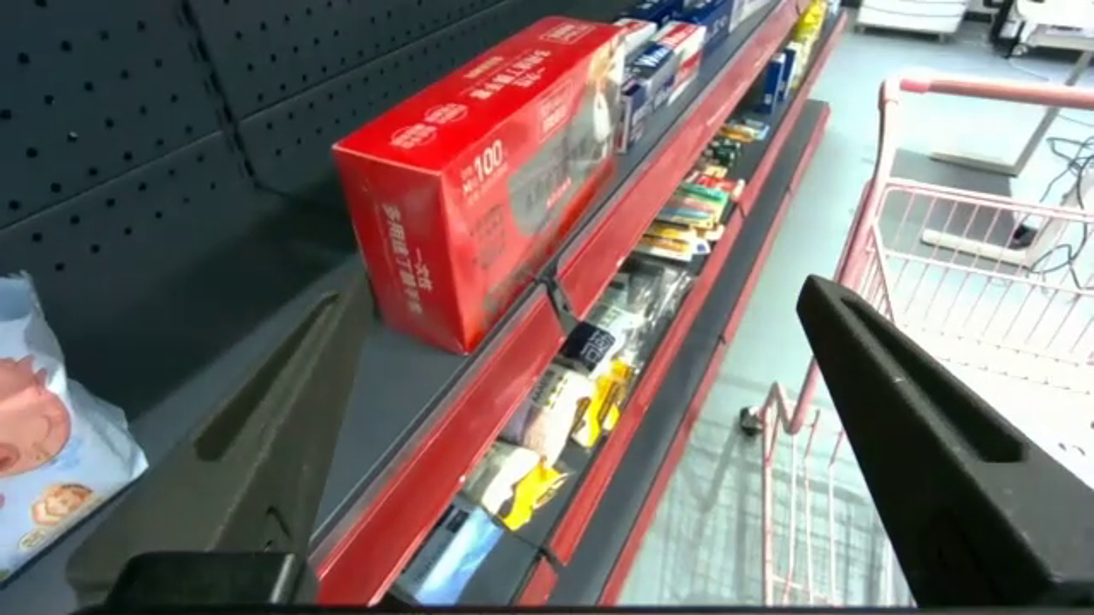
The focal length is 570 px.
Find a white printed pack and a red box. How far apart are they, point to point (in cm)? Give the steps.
White printed pack: at (70, 451), depth ≈ 25.2 cm
Red box: at (472, 169), depth ≈ 27.1 cm
Gap in the image plane ≈ 22.1 cm
Depth gap = 27.1 - 25.2 = 1.9 cm
Distance = √(gap in the image plane² + depth gap²) = √(22.1² + 1.9²) = 22.2 cm
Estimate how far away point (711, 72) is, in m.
0.67
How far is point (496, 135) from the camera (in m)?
0.28
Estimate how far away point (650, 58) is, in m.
0.53
